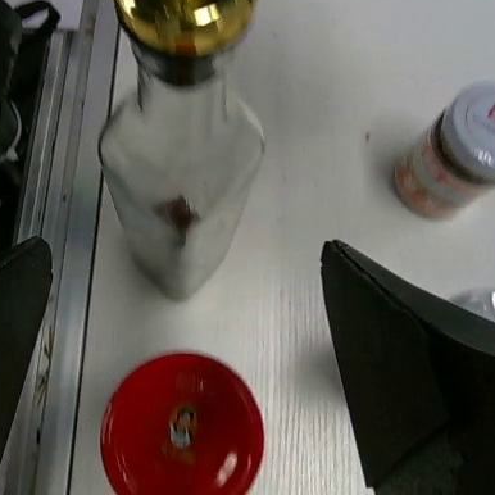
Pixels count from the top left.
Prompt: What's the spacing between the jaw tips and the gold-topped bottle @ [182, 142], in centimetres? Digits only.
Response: 4.6

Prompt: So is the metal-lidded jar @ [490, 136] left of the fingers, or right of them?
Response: right

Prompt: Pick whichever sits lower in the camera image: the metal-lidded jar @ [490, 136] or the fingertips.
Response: the fingertips

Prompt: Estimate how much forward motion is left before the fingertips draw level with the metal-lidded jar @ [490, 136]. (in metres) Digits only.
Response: 0.138

